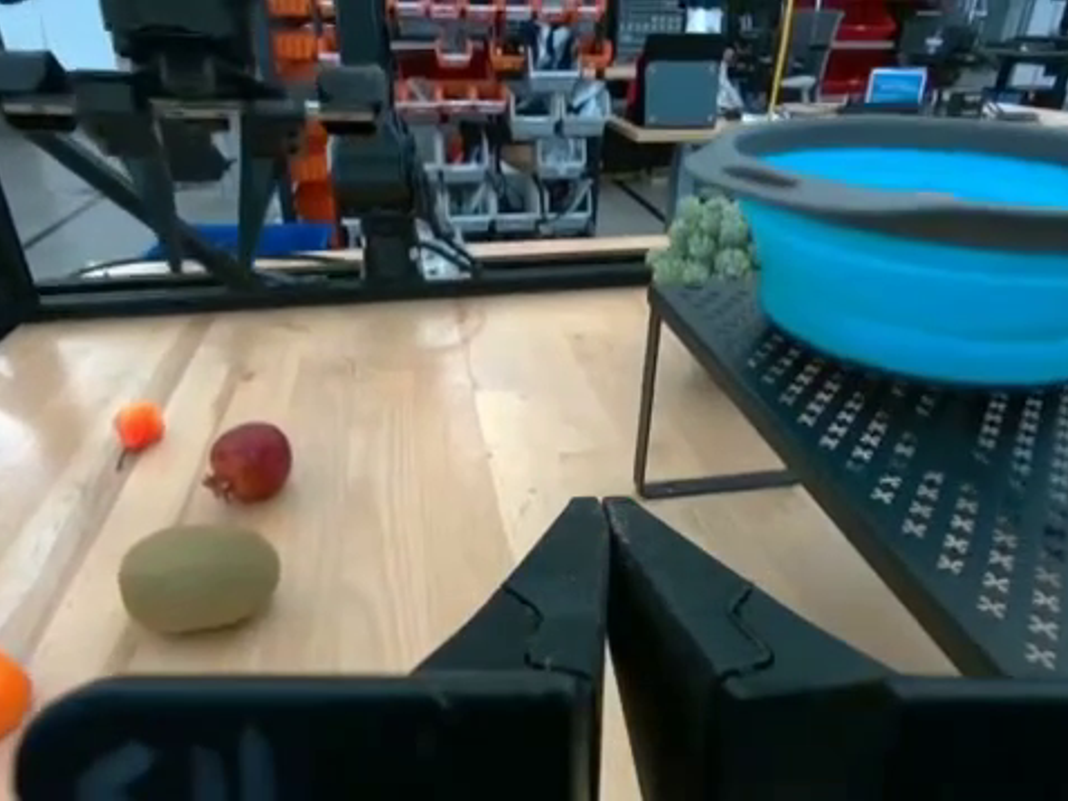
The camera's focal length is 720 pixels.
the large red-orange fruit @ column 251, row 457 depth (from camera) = 43.0 cm
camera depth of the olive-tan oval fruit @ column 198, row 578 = 33.3 cm
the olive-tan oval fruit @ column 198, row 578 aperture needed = 4.9 cm
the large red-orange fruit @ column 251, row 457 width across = 4.6 cm
